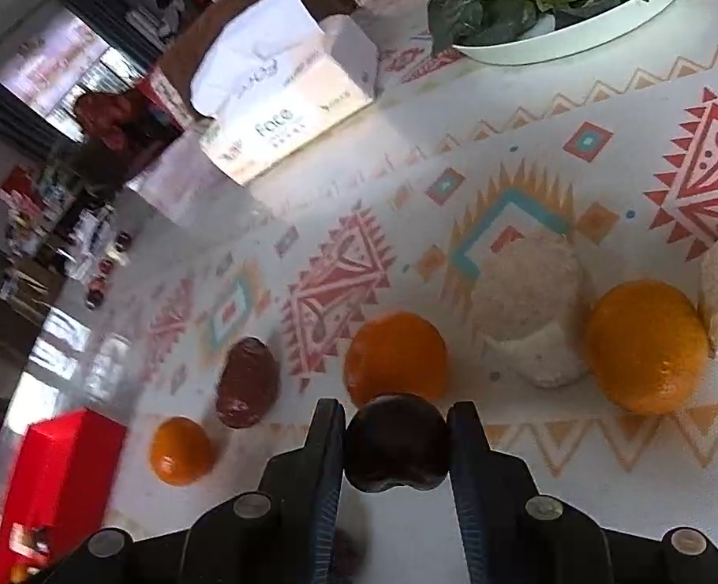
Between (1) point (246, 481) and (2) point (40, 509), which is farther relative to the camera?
(2) point (40, 509)

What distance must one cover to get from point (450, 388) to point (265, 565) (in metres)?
0.101

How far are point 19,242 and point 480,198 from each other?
504.9 cm

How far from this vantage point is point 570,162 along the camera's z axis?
0.173m

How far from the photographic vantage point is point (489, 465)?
3.51 inches

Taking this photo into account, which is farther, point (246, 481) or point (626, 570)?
point (246, 481)

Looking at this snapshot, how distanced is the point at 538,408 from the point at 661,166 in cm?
9.6

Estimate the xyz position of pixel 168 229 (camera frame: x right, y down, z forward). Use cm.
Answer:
(-20.7, -6.7, 49.3)

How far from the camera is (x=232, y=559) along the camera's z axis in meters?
0.064

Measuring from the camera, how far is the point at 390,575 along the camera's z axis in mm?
131

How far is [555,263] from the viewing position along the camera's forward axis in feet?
0.385

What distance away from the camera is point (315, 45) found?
0.995 ft

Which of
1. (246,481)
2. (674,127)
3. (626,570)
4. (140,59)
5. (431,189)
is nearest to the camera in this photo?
(626,570)

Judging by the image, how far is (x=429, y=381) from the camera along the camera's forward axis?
0.140 metres

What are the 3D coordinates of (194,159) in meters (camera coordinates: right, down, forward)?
(-0.219, -0.173, 0.599)

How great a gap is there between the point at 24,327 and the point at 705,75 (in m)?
5.362

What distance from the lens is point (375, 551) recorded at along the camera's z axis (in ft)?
0.459
